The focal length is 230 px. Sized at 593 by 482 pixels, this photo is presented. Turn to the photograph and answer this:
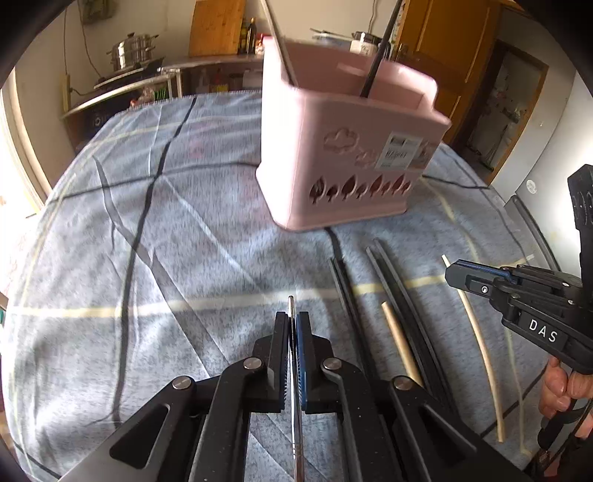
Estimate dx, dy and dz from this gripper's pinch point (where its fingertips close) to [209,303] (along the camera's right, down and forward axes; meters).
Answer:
(-0.054, -0.006, 0.008)

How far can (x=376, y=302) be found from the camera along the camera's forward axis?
155mm

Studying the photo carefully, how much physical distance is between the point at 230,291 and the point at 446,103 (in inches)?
71.99

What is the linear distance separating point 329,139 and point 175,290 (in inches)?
5.49

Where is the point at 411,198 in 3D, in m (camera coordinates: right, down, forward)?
(0.137, -0.071, 0.233)

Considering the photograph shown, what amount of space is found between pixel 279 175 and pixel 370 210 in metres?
0.091

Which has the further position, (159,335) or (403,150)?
(403,150)

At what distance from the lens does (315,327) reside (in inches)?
5.53

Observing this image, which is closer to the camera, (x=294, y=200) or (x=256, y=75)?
(x=294, y=200)

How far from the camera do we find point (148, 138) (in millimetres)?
251

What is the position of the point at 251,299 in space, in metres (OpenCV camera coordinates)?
(-0.028, 0.026, 0.144)

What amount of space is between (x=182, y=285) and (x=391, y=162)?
0.180 meters

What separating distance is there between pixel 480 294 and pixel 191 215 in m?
0.234

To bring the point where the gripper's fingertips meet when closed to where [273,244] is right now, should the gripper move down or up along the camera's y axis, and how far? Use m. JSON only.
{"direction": "up", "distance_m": 0.046}

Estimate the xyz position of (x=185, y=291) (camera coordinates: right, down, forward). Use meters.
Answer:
(-0.073, 0.021, 0.140)

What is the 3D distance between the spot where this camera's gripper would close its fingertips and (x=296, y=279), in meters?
0.033

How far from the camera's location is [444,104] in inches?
41.73

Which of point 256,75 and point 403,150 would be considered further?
point 256,75

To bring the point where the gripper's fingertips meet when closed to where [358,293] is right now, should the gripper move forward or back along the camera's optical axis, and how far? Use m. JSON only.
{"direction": "forward", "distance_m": 0.028}

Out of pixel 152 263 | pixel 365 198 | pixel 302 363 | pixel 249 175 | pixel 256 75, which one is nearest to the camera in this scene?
pixel 302 363

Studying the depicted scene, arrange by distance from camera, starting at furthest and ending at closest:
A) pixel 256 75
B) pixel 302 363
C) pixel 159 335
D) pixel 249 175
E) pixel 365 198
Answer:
1. pixel 256 75
2. pixel 249 175
3. pixel 365 198
4. pixel 159 335
5. pixel 302 363

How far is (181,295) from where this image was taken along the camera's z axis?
0.452ft

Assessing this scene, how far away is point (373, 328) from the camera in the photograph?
0.144 meters

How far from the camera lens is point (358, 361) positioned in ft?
0.430

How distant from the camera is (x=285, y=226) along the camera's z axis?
182mm

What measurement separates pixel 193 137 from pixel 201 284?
220 millimetres

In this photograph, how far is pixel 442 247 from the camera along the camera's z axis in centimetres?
19.6
